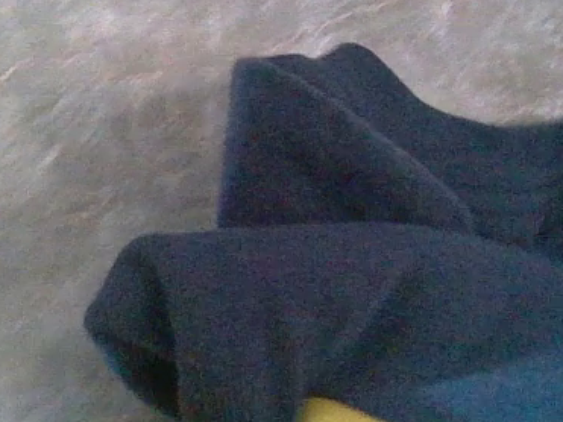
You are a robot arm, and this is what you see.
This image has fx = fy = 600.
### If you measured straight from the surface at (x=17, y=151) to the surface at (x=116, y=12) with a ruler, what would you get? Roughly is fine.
~5 cm

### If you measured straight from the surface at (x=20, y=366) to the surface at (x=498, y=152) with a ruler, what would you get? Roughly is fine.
~17 cm

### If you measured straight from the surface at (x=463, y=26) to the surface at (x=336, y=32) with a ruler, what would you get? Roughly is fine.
~5 cm

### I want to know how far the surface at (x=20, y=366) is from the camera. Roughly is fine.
~18 cm

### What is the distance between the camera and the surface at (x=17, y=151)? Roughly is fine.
~17 cm

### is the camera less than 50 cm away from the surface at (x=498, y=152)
yes

